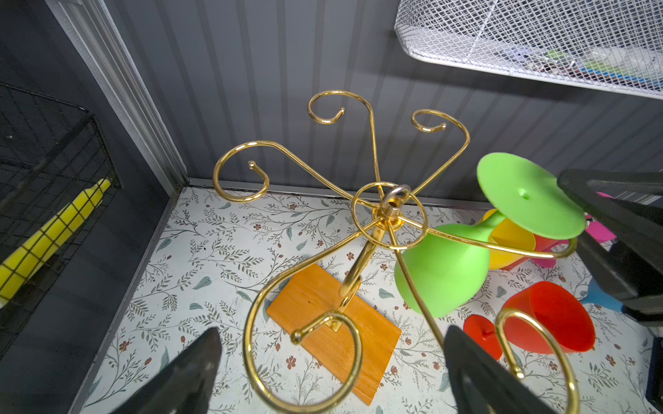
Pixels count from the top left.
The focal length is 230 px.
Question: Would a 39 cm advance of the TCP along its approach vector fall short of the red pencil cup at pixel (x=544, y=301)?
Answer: No.

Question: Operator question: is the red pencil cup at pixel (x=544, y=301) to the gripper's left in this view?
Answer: No.

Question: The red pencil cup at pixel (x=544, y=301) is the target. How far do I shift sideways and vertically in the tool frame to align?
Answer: Right: 32.8 cm, down: 19.1 cm.

